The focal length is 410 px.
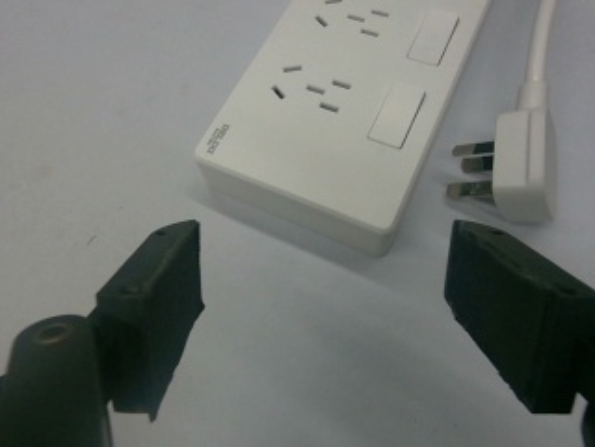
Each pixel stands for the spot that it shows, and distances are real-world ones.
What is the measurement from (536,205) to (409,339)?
6.5cm

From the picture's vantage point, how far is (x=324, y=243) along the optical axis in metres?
0.169

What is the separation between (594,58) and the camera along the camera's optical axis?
193 mm

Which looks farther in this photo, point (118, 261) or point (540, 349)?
point (118, 261)

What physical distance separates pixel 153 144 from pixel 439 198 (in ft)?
0.452

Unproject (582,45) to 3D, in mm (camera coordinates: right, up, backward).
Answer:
(138, 86, -197)

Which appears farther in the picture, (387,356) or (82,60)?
(82,60)

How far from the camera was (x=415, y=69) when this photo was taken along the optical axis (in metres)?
0.170

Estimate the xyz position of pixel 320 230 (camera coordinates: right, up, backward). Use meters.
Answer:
(0.009, -0.003, -0.165)

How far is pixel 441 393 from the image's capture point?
143mm

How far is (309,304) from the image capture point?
160 mm

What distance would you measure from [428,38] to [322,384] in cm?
15.0

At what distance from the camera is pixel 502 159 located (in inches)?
5.58

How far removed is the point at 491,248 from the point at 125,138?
180mm

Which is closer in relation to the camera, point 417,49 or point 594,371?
point 594,371

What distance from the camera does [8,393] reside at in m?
0.052

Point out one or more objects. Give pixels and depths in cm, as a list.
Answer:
- strip (341, 121): 16.4 cm
- plug (515, 157): 14.0 cm

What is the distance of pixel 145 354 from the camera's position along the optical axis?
0.221 ft
